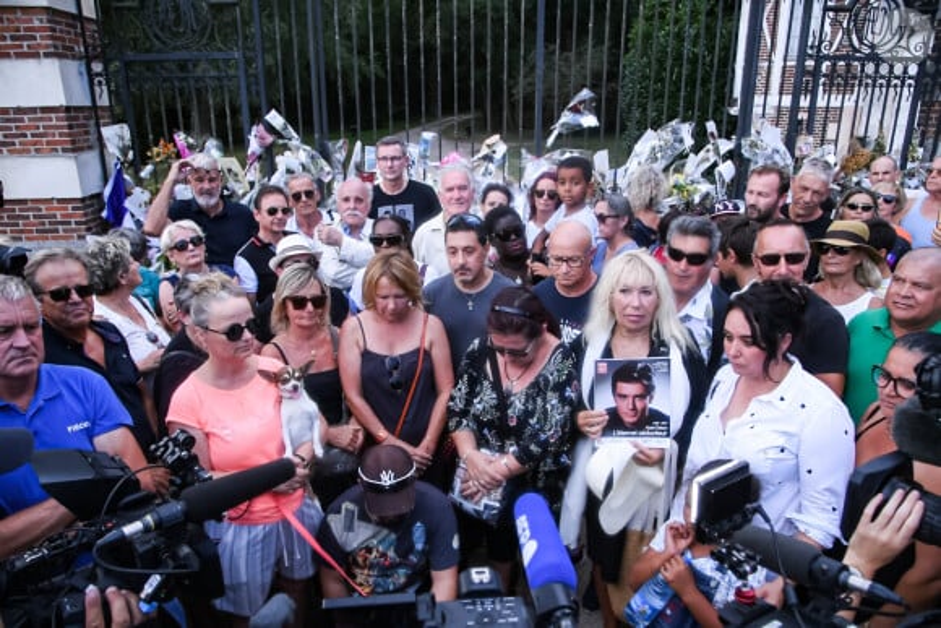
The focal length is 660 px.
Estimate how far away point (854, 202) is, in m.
4.36
